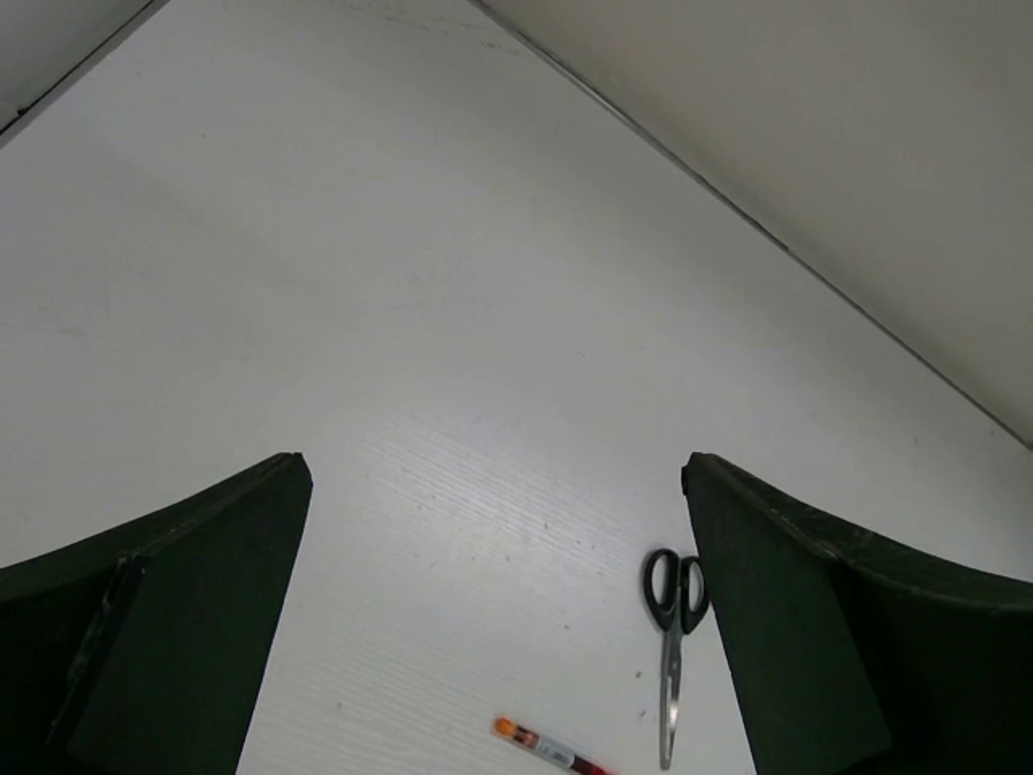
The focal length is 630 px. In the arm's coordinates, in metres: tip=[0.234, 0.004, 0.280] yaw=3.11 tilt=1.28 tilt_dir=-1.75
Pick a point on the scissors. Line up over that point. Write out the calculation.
Scissors: at (680, 609)
Where the gripper would land: (301, 566)
Offset right in the image ≈ 0.290 m
Offset up in the image ≈ -0.022 m
Image right, in the arm's axes = (cos(yaw), sin(yaw)) = (cos(3.11), sin(3.11)) = (-1.000, 0.032)
Image up, in the arm's axes = (-sin(yaw), cos(yaw)) = (-0.032, -1.000)
Move = offset right × image right + offset up × image up = 0.290 × (-1.000, 0.032) + (-0.022) × (-0.032, -1.000) = (-0.289, 0.031) m
Target = tip + move = (0.234, 0.004) + (-0.289, 0.031) = (-0.055, 0.035) m
Length of the move = √((-0.289)² + 0.031²) = 0.291 m
Already lined up (within 0.02 m)? 0.291 ≥ 0.02, so no
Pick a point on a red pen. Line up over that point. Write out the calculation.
Red pen: at (543, 746)
Where the gripper would land: (301, 566)
Offset right in the image ≈ 0.165 m
Offset up in the image ≈ -0.110 m
Image right, in the arm's axes = (cos(yaw), sin(yaw)) = (cos(3.11), sin(3.11)) = (-1.000, 0.032)
Image up, in the arm's axes = (-sin(yaw), cos(yaw)) = (-0.032, -1.000)
Move = offset right × image right + offset up × image up = 0.165 × (-1.000, 0.032) + (-0.110) × (-0.032, -1.000) = (-0.161, 0.115) m
Target = tip + move = (0.234, 0.004) + (-0.161, 0.115) = (0.073, 0.119) m
Length of the move = √((-0.161)² + 0.115²) = 0.198 m
Already lined up (within 0.02 m)? 0.198 ≥ 0.02, so no
